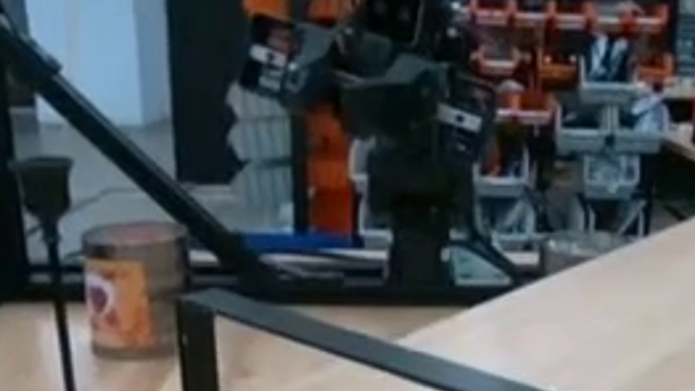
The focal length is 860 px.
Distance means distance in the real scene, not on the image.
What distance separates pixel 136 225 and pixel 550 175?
72.27 inches

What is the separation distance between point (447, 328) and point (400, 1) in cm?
36.0

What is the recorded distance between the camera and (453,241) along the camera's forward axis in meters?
0.762

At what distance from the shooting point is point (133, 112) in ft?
17.505

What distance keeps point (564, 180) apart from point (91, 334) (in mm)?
1874

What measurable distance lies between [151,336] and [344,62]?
0.247 metres

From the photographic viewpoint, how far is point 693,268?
368 mm

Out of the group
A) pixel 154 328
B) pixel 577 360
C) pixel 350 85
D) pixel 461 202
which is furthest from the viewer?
pixel 461 202

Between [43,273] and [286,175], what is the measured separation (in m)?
2.109

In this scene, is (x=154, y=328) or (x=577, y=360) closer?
(x=577, y=360)

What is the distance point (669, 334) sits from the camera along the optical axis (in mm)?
287

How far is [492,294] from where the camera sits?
74.9cm

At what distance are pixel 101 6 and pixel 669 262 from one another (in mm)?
5264

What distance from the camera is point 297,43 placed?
0.614 m

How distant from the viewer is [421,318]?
73.4 cm

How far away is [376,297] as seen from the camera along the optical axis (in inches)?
30.03

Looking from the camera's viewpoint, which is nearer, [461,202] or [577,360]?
[577,360]

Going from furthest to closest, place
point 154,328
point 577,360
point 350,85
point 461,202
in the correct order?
point 461,202, point 154,328, point 350,85, point 577,360

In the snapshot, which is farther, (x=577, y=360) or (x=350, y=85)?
(x=350, y=85)

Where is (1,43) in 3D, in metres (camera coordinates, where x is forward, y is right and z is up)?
(0.746, -0.269, 0.118)

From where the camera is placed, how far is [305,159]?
109.08 inches

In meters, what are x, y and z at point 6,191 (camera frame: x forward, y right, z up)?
(0.773, -0.280, 0.000)

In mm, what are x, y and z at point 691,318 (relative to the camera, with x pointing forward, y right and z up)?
(302, 130, -46)
